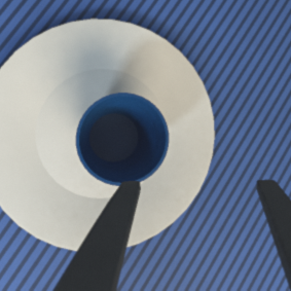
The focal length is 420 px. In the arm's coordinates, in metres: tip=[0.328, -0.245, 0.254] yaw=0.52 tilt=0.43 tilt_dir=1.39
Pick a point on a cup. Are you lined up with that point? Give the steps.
Cup: at (122, 139)
Where the gripper would land: (108, 146)
Error right in the image ≈ 0.015 m
Error up in the image ≈ 0.008 m
Image right, in the arm's axes = (cos(yaw), sin(yaw)) = (cos(0.52), sin(0.52)) = (0.868, 0.497)
Image up, in the arm's axes = (-sin(yaw), cos(yaw)) = (-0.497, 0.868)
Move = error right · image right + error up · image up = 0.015 · (0.868, 0.497) + 0.008 · (-0.497, 0.868) = (0.009, 0.014) m
New position = tip + move = (0.328, -0.245) + (0.009, 0.014) = (0.337, -0.231) m
Distance to move = √(0.009² + 0.014²) = 0.017 m
Lined up (within 0.02 m)? 0.017 < 0.02, so yes
